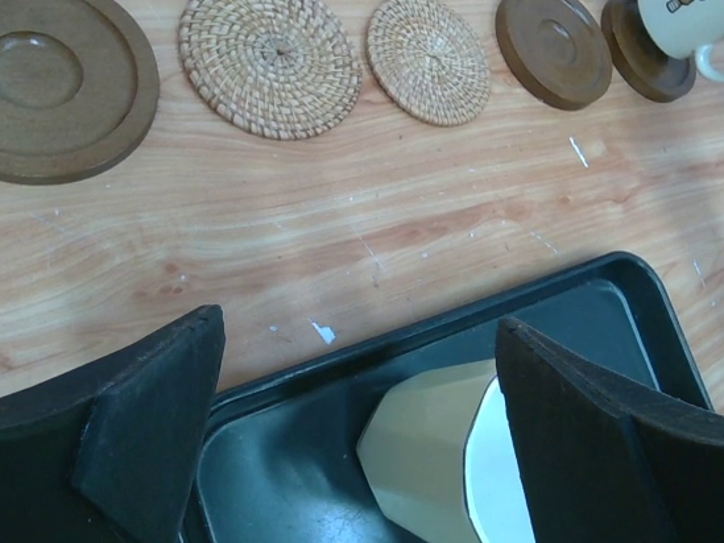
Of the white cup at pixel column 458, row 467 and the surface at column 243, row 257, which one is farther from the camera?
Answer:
the surface at column 243, row 257
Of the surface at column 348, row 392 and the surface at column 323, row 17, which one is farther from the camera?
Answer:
the surface at column 323, row 17
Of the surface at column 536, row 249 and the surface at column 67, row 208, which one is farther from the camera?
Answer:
the surface at column 536, row 249
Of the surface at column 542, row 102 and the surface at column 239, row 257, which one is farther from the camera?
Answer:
the surface at column 542, row 102
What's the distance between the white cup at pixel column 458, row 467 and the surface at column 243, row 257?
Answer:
about 6.0 inches
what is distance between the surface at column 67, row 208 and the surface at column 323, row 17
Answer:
about 7.4 inches
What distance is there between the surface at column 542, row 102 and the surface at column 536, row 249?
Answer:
about 4.8 inches
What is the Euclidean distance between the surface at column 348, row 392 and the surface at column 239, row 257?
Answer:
about 3.5 inches
